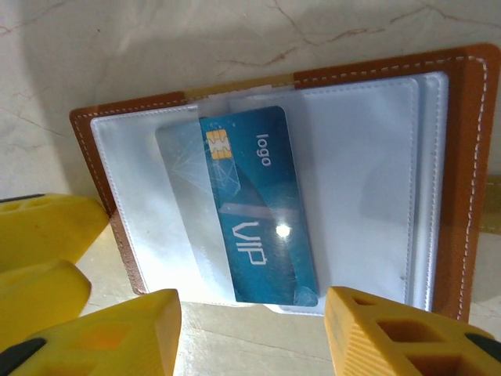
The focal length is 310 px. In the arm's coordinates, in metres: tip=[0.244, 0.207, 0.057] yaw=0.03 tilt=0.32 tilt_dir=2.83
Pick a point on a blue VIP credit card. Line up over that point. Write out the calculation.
Blue VIP credit card: at (258, 211)
Going straight down, the gripper lands at: (277, 245)
Error right in the image ≈ -0.009 m
Error up in the image ≈ 0.014 m
Image right, in the arm's axes = (cos(yaw), sin(yaw)) = (cos(0.03), sin(0.03)) = (1.000, 0.030)
Image up, in the arm's axes = (-sin(yaw), cos(yaw)) = (-0.030, 1.000)
Move = error right · image right + error up · image up = -0.009 · (1.000, 0.030) + 0.014 · (-0.030, 1.000) = (-0.009, 0.014) m
Target = tip + move = (0.244, 0.207) + (-0.009, 0.014) = (0.235, 0.221) m
Length of the move = √((-0.009)² + 0.014²) = 0.017 m
Lined up before moving (within 0.02 m)? 0.017 < 0.02, so yes
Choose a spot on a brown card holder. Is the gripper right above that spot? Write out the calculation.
Brown card holder: at (462, 157)
Going straight down, the gripper lands at: (277, 245)
Error right in the image ≈ 0.059 m
Error up in the image ≈ 0.039 m
Image right, in the arm's axes = (cos(yaw), sin(yaw)) = (cos(0.03), sin(0.03)) = (1.000, 0.030)
Image up, in the arm's axes = (-sin(yaw), cos(yaw)) = (-0.030, 1.000)
Move = error right · image right + error up · image up = 0.059 · (1.000, 0.030) + 0.039 · (-0.030, 1.000) = (0.058, 0.041) m
Target = tip + move = (0.244, 0.207) + (0.058, 0.041) = (0.302, 0.248) m
Length of the move = √(0.058² + 0.041²) = 0.071 m
Lined up (within 0.02 m)? 0.071 ≥ 0.02, so no
